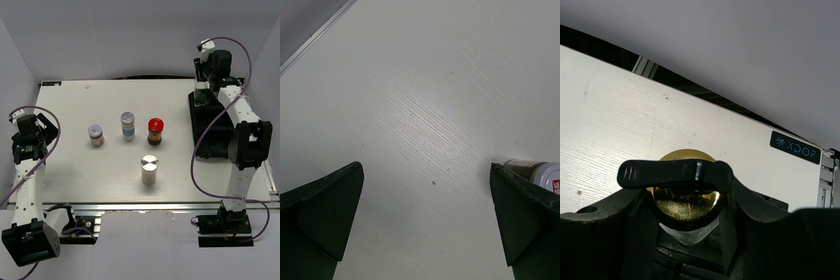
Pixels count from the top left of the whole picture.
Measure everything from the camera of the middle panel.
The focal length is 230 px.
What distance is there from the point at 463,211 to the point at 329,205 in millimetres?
274

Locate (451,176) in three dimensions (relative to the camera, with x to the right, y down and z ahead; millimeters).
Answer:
(48, 55, 344)

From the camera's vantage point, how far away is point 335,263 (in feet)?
0.370

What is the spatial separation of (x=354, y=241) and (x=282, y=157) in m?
0.145

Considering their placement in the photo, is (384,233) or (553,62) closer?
(384,233)

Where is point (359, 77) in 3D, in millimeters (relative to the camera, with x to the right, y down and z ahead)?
(-84, -87, 326)

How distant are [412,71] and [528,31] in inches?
8.64

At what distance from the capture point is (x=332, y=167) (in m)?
0.314

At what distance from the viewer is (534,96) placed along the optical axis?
0.378 metres

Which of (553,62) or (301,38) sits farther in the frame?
(553,62)

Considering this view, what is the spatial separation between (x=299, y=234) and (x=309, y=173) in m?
0.247

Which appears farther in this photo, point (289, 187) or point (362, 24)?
point (362, 24)

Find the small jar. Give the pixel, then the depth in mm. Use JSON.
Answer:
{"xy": [552, 178], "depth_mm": 270}

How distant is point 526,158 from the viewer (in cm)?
37.0

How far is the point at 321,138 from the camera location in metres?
0.313

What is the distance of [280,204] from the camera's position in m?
0.083

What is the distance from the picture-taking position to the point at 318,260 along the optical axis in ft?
0.317

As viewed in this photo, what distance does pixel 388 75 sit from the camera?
33.3 centimetres
